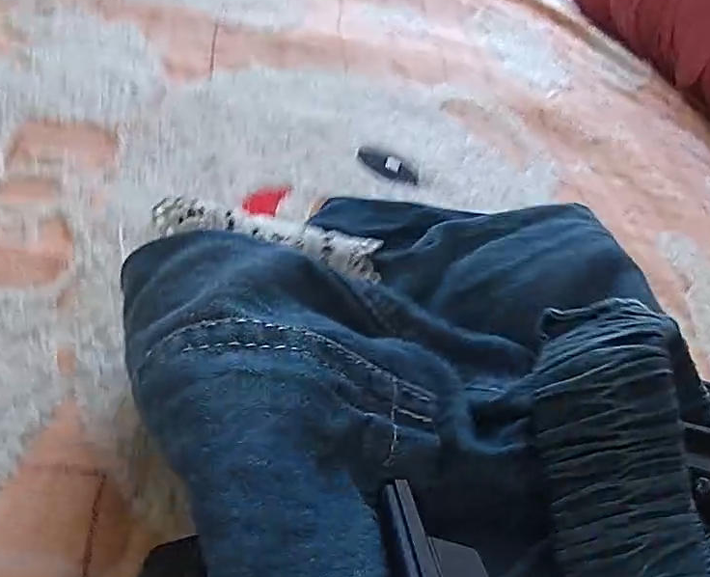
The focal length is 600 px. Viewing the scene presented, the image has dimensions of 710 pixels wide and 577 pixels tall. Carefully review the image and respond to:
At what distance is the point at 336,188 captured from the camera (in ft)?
0.85

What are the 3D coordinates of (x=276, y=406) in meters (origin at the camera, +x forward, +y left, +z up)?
(0.110, 0.015, -0.022)

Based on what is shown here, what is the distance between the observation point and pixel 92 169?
0.725 feet

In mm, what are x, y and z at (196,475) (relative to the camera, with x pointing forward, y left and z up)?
(101, 29, -33)

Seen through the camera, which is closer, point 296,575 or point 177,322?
point 296,575

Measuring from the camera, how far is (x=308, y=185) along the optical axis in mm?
256

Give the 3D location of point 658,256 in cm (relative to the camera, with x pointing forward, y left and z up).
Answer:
(34.5, -19.4, 2.5)

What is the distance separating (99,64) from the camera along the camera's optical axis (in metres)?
0.28

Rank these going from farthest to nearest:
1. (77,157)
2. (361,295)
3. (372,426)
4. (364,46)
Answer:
1. (364,46)
2. (77,157)
3. (361,295)
4. (372,426)

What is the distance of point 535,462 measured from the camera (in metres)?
0.12

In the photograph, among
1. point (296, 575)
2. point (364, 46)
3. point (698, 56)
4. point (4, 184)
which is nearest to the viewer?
point (296, 575)

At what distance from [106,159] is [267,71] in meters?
0.12

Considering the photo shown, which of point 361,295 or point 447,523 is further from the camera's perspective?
point 361,295

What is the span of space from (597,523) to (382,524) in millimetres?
47

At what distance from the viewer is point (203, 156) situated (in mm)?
248

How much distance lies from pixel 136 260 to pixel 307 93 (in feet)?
0.65

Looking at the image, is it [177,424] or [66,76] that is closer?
[177,424]

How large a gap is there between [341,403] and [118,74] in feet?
0.78

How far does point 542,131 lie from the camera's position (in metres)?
0.40

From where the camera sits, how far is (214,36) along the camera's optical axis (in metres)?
0.33

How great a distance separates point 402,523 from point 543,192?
0.28 metres

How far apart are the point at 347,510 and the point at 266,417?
0.02m

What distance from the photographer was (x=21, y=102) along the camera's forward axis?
0.772ft
